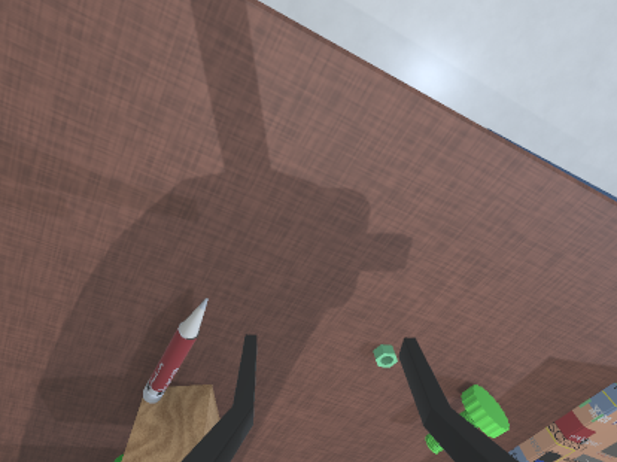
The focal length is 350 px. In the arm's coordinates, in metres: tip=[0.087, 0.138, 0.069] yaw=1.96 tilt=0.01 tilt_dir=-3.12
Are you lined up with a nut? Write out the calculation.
Nut: pixel (385, 355)
Where the gripper would land: (312, 247)
Offset right in the picture ≈ 0.053 m
Offset up in the picture ≈ -0.077 m
Picture right, in the arm's axes = (cos(yaw), sin(yaw)) = (cos(1.96), sin(1.96)) = (-0.379, 0.925)
Picture up, in the arm's axes = (-sin(yaw), cos(yaw)) = (-0.925, -0.379)
Move = offset right * picture right + offset up * picture up = 0.053 * (-0.379, 0.925) + (-0.077) * (-0.925, -0.379) = (0.051, 0.078) m
New position = tip + move = (0.087, 0.138) + (0.051, 0.078) = (0.138, 0.216) m
Length of the move = sqrt(0.051^2 + 0.078^2) = 0.093 m
Lined up (within 0.02 m)? 0.093 >= 0.02, so no
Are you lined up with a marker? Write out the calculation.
Marker: pixel (175, 355)
Where the gripper would land: (312, 247)
Offset right in the picture ≈ -0.077 m
Offset up in the picture ≈ -0.071 m
Picture right, in the arm's axes = (cos(yaw), sin(yaw)) = (cos(1.96), sin(1.96)) = (-0.379, 0.925)
Picture up, in the arm's axes = (-sin(yaw), cos(yaw)) = (-0.925, -0.379)
Move = offset right * picture right + offset up * picture up = -0.077 * (-0.379, 0.925) + (-0.071) * (-0.925, -0.379) = (0.095, -0.044) m
New position = tip + move = (0.087, 0.138) + (0.095, -0.044) = (0.182, 0.094) m
Length of the move = sqrt(0.095^2 + (-0.044)^2) = 0.105 m
Lined up (within 0.02 m)? 0.105 >= 0.02, so no
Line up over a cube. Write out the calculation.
Cube: pixel (170, 428)
Where the gripper would land: (312, 247)
Offset right in the picture ≈ -0.081 m
Offset up in the picture ≈ -0.120 m
Picture right, in the arm's axes = (cos(yaw), sin(yaw)) = (cos(1.96), sin(1.96)) = (-0.379, 0.925)
Picture up, in the arm's axes = (-sin(yaw), cos(yaw)) = (-0.925, -0.379)
Move = offset right * picture right + offset up * picture up = -0.081 * (-0.379, 0.925) + (-0.120) * (-0.925, -0.379) = (0.142, -0.029) m
New position = tip + move = (0.087, 0.138) + (0.142, -0.029) = (0.229, 0.109) m
Length of the move = sqrt(0.142^2 + (-0.029)^2) = 0.145 m
Already lined up (within 0.02 m)? 0.145 >= 0.02, so no
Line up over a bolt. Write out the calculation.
Bolt: pixel (479, 415)
Where the gripper would land: (312, 247)
Offset right in the picture ≈ 0.117 m
Offset up in the picture ≈ -0.114 m
Picture right, in the arm's axes = (cos(yaw), sin(yaw)) = (cos(1.96), sin(1.96)) = (-0.379, 0.925)
Picture up, in the arm's axes = (-sin(yaw), cos(yaw)) = (-0.925, -0.379)
Move = offset right * picture right + offset up * picture up = 0.117 * (-0.379, 0.925) + (-0.114) * (-0.925, -0.379) = (0.061, 0.151) m
New position = tip + move = (0.087, 0.138) + (0.061, 0.151) = (0.148, 0.289) m
Length of the move = sqrt(0.061^2 + 0.151^2) = 0.163 m
Already lined up (within 0.02 m)? 0.163 >= 0.02, so no
